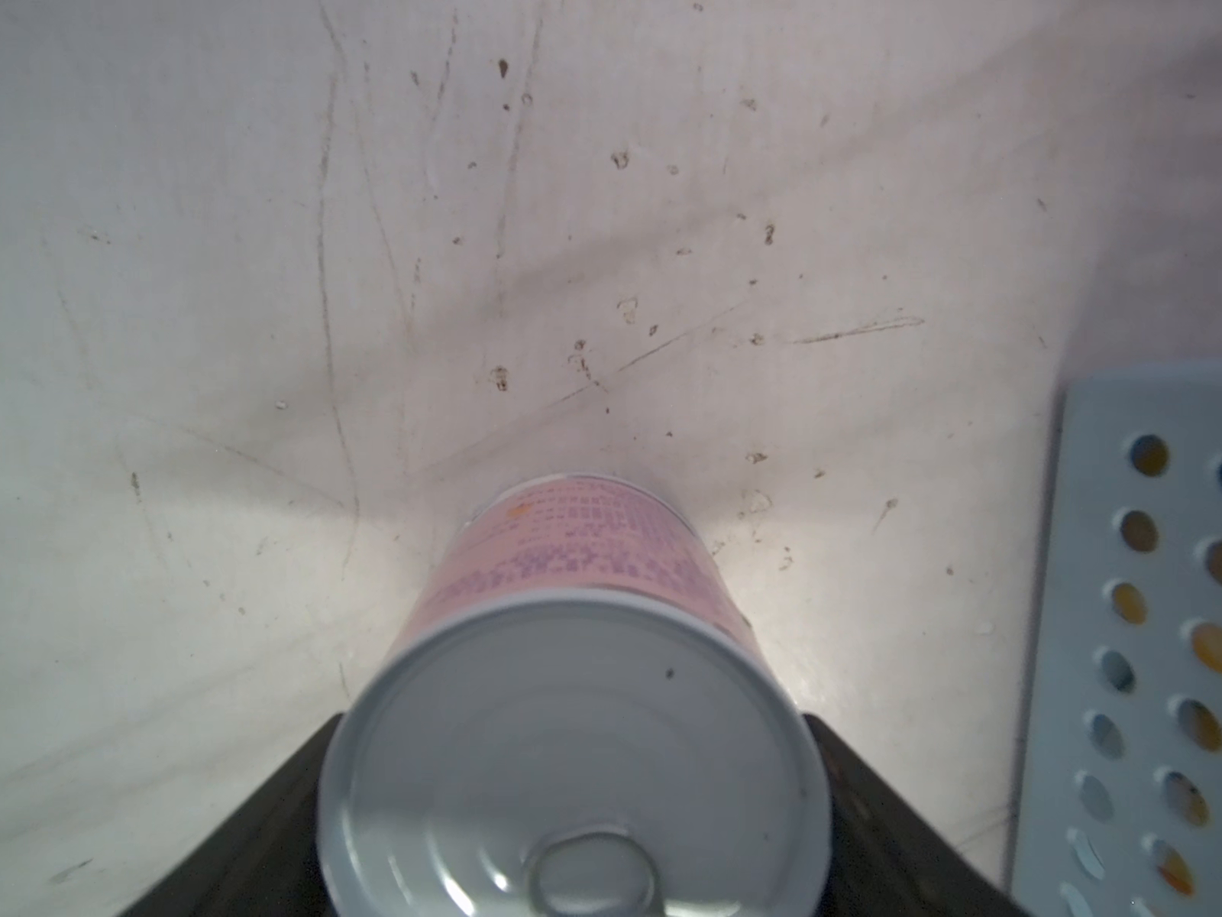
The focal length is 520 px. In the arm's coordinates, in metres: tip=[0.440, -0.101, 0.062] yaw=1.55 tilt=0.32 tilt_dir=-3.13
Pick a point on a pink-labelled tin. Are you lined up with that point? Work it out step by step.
Pink-labelled tin: pixel (573, 759)
Going straight down, the gripper lands at: (580, 743)
Error right in the picture ≈ 0.000 m
Error up in the picture ≈ 0.012 m (measured in the arm's xy plane; from this camera angle, the point appears below the landing spot)
Picture right, in the arm's axes = (cos(yaw), sin(yaw)) = (cos(1.55), sin(1.55)) = (0.021, 1.000)
Picture up, in the arm's axes = (-sin(yaw), cos(yaw)) = (-1.000, 0.021)
Move = error right × picture right + error up × picture up = 0.000 × (0.021, 1.000) + 0.012 × (-1.000, 0.021) = (-0.012, 0.000) m
Goal = tip + move = (0.440, -0.101) + (-0.012, 0.000) = (0.428, -0.101) m
Distance to move = √((-0.012)² + 0.000²) = 0.012 m
Lined up (within 0.02 m)? 0.012 < 0.02, so yes
